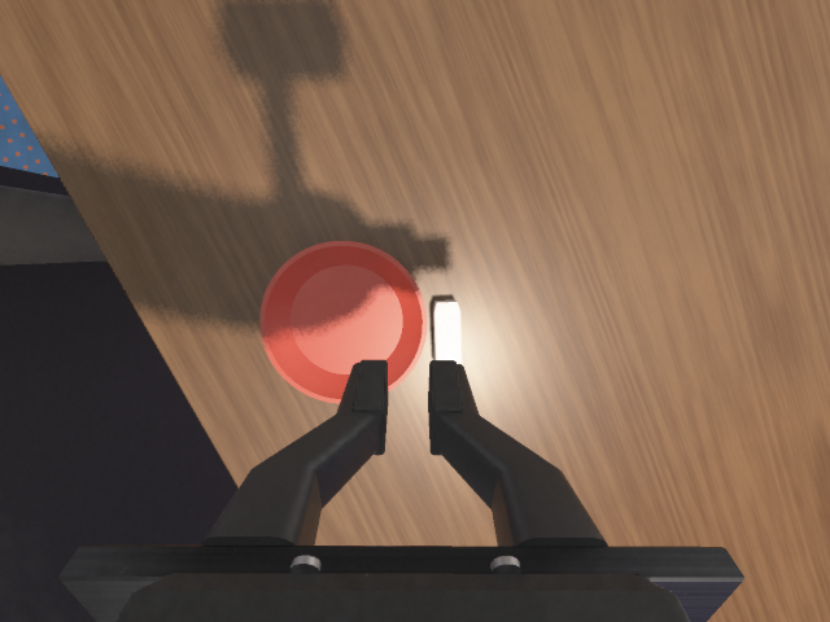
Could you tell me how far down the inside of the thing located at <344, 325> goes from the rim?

0.5 in

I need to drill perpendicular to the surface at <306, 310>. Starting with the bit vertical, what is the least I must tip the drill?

0°

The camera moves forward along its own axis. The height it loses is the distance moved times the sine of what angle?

81°

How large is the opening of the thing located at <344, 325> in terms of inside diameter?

3.7 in

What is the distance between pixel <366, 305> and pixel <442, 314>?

1.9 in

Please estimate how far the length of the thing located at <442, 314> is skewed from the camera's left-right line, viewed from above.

87°

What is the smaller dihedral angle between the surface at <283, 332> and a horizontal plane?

46°

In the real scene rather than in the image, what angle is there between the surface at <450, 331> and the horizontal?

0°

